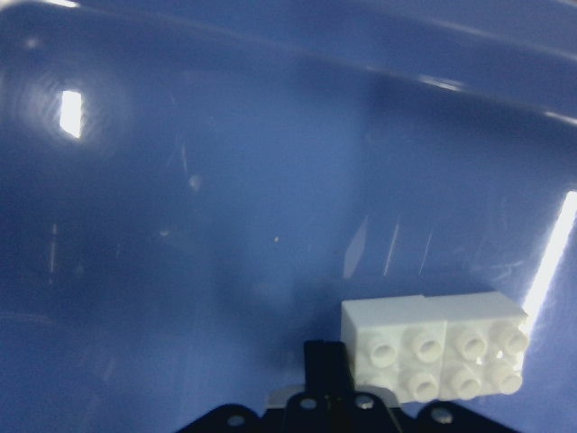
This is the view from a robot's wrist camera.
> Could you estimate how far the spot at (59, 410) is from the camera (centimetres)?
Roughly 15.1 centimetres
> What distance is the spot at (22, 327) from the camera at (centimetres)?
Roughly 14.0 centimetres
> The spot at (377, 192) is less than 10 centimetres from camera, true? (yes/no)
No
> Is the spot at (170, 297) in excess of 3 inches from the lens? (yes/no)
Yes
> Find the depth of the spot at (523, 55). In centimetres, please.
Roughly 12.7 centimetres
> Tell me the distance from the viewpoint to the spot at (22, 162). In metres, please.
Roughly 0.125 metres
